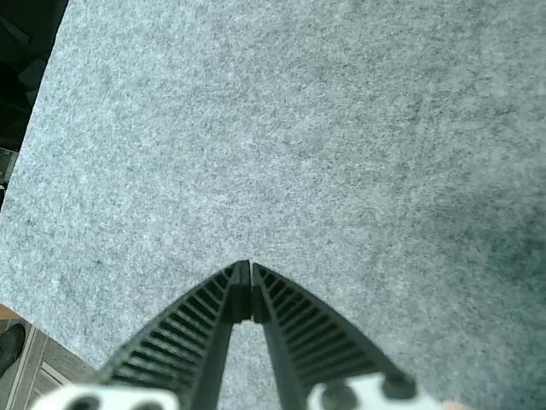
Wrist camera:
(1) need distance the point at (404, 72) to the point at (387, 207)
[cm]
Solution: Around 8.2 centimeters, point to point.
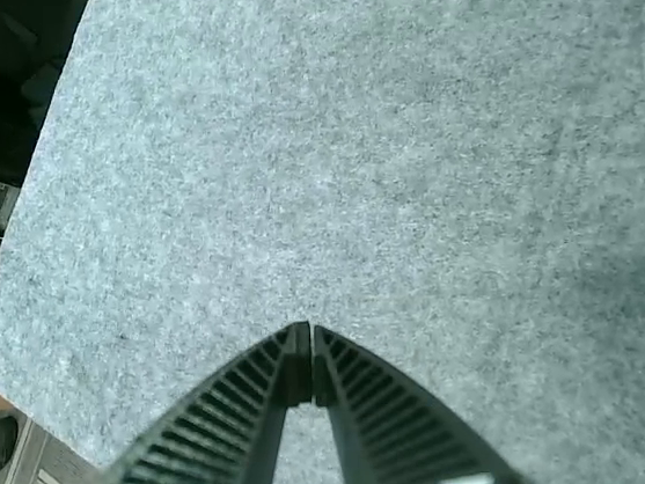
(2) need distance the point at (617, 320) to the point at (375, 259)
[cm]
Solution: Around 10.6 centimeters, point to point.
